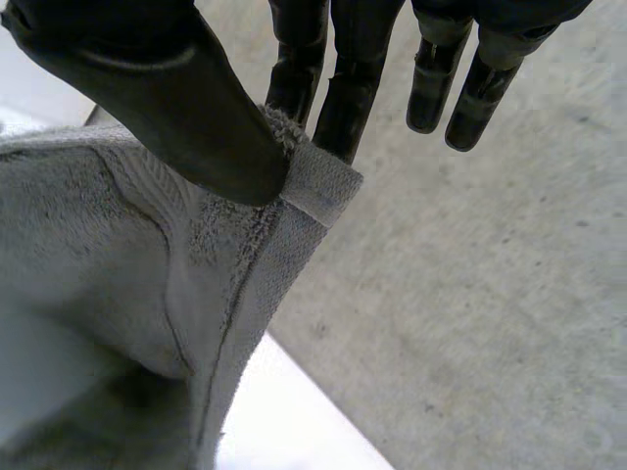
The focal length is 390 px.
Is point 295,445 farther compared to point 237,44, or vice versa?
point 237,44

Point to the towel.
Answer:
(117,285)

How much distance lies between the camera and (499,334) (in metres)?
0.545

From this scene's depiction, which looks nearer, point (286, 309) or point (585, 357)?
point (585, 357)

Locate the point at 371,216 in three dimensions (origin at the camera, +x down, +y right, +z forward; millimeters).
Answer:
(-25, 102, 641)

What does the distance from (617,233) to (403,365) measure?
1.128 feet

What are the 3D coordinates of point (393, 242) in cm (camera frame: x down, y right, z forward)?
(1.7, 13.4, 62.1)

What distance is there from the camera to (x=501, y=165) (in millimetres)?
568

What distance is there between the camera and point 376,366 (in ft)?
2.001

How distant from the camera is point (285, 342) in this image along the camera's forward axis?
0.678 metres

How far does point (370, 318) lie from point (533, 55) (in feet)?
1.531

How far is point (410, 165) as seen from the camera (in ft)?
2.042

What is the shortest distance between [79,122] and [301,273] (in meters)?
0.695

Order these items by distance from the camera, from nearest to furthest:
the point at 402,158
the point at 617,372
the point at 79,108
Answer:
the point at 617,372 < the point at 402,158 < the point at 79,108

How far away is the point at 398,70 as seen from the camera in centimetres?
64.8

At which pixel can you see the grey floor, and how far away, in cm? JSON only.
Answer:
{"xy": [470, 293], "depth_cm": 56.6}

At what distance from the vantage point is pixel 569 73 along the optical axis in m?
0.543

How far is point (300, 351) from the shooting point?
665 millimetres

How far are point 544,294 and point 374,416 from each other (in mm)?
310
